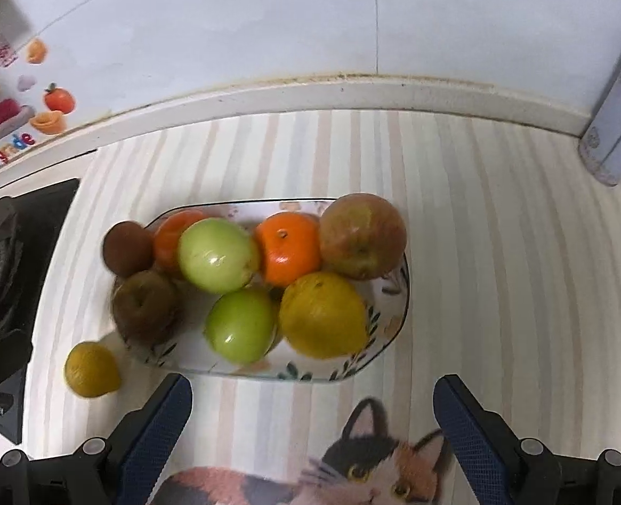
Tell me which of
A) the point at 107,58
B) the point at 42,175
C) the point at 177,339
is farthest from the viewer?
the point at 42,175

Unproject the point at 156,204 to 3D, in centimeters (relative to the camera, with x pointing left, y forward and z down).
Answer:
(18.4, 36.4, -6.1)

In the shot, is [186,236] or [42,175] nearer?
[186,236]

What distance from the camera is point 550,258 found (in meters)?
0.27

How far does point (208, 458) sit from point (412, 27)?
1.533ft

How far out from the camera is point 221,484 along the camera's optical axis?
22.6cm

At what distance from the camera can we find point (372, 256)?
0.23 meters

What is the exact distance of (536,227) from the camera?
290 mm

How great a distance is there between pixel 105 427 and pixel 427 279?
355mm

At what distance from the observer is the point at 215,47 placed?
0.32 meters

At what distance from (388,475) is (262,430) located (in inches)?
4.42

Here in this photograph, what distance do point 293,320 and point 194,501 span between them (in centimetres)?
19.7

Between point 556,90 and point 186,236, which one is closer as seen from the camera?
point 186,236

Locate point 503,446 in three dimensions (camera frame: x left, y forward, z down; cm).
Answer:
(-5.0, 6.3, 4.8)

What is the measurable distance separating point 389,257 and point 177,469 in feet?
0.86

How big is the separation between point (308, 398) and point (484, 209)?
252 mm

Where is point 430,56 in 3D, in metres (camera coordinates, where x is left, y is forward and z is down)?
(-0.135, 0.311, -0.227)

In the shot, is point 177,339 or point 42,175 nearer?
point 177,339

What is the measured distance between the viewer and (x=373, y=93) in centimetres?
36.1

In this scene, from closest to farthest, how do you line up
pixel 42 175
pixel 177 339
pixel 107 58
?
pixel 177 339, pixel 107 58, pixel 42 175

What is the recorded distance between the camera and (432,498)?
0.655 feet

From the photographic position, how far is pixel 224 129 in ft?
1.32

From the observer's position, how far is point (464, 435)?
7.9cm
